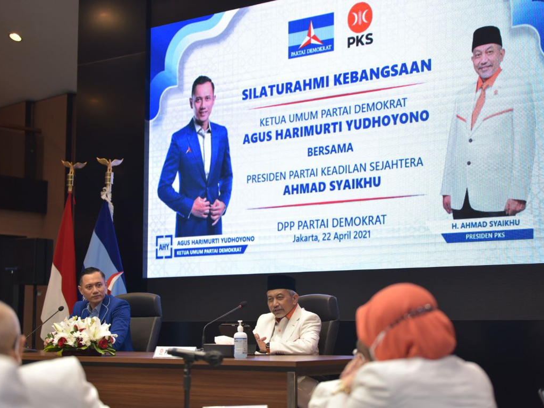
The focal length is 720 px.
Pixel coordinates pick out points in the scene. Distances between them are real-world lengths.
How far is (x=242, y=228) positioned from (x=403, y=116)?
1497mm

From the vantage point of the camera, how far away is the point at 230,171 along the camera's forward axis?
5627 mm

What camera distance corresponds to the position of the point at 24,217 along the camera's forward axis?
409 inches

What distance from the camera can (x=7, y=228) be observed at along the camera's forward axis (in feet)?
33.3

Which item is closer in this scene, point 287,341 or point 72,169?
point 287,341

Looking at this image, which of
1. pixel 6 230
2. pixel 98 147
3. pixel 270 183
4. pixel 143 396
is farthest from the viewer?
pixel 6 230

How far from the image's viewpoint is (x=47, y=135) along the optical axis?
10.5 m

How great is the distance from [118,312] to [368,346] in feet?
10.3

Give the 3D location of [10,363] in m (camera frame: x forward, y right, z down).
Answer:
(1.40, -0.51, 0.31)

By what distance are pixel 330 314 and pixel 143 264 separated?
2.16 m

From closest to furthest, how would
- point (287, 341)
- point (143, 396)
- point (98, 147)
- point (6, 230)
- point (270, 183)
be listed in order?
point (143, 396) < point (287, 341) < point (270, 183) < point (98, 147) < point (6, 230)

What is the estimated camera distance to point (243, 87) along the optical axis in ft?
18.6

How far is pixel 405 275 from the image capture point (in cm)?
488

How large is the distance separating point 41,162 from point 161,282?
17.5 feet

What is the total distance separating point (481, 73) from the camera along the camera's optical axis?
4.74 meters

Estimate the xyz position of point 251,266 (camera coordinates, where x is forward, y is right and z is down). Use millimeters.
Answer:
(5450, -156, 480)

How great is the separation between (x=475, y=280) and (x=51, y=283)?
3497 mm

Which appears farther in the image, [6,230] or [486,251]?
[6,230]

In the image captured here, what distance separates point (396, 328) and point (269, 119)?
3.98m

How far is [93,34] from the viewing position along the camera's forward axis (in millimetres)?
6687

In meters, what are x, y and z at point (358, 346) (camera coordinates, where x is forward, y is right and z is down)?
(1.97, 0.24, 0.39)

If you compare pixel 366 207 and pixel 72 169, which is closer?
pixel 366 207

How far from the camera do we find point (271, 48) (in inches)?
219
